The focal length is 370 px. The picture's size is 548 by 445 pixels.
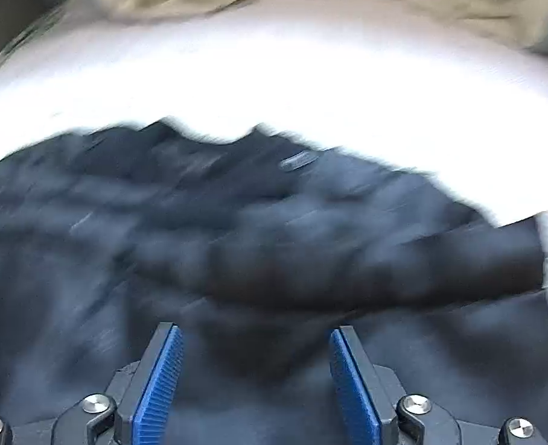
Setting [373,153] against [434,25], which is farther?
[434,25]

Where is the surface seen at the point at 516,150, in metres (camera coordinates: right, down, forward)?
(0.269, -0.082, 0.346)

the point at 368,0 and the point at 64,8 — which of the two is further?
the point at 64,8

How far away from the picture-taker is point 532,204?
29.1 cm

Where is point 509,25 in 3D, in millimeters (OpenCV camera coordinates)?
(492, -412, 581)

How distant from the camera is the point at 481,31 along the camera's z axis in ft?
1.927

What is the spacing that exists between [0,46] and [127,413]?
44.88 inches

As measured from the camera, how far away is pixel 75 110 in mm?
492

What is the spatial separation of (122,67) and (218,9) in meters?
0.274

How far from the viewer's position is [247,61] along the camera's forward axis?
0.530 meters

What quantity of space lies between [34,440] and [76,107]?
1.817ft

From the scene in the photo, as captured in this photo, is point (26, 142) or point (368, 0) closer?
point (26, 142)

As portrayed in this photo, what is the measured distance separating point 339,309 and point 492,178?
8.99 inches

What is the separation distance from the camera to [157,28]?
2.245ft

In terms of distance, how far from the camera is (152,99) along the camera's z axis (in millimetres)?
478

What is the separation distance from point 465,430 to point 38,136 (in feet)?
1.891

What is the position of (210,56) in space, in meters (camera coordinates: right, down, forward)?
(-0.097, -0.266, 0.552)

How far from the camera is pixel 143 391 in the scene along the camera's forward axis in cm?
8.1

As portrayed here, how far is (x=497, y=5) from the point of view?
614 mm

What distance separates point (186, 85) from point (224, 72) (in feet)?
0.195

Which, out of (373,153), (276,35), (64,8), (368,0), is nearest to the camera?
(373,153)

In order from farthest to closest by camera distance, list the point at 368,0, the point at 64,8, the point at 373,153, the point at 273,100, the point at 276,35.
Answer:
1. the point at 64,8
2. the point at 368,0
3. the point at 276,35
4. the point at 273,100
5. the point at 373,153

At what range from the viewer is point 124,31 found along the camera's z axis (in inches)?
27.77
